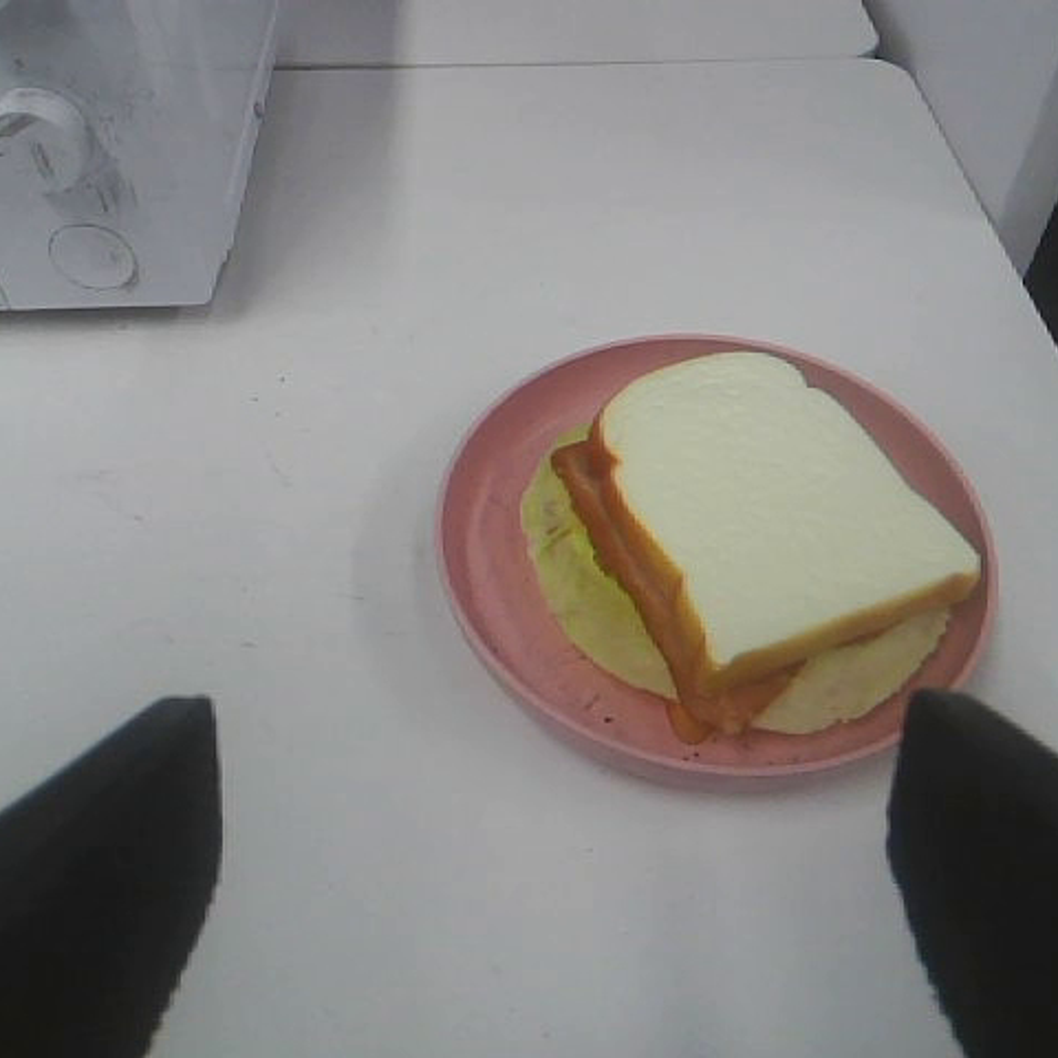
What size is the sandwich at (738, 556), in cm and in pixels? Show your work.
Real size ≈ 14.6 cm
Opposite edges: (602, 408), (874, 703)
Size in the image = √((874 − 602)² + (703 − 408)²) = 401 px
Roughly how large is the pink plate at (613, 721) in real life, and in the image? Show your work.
Real size ≈ 20.0 cm
Opposite edges: (441, 560), (995, 560)
Size in the image = 995 − 441 = 554 px
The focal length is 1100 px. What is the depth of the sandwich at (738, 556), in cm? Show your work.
Distance = focal length × real size ÷ size in the image = 1100 × 14.6 ÷ 401 = 40.0 cm
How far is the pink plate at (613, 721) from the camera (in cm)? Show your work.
Distance = focal length × real size ÷ size in the image = 1100 × 20.0 ÷ 554 = 39.7 cm
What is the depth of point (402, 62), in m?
0.69
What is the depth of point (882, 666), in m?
0.39
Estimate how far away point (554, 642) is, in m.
0.40
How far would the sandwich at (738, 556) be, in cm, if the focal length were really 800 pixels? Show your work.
Distance = focal length × real size ÷ size in the image = 800 × 14.6 ÷ 401 = 29.1 cm
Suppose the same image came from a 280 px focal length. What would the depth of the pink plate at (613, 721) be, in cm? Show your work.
Distance = focal length × real size ÷ size in the image = 280 × 20.0 ÷ 554 = 10.1 cm
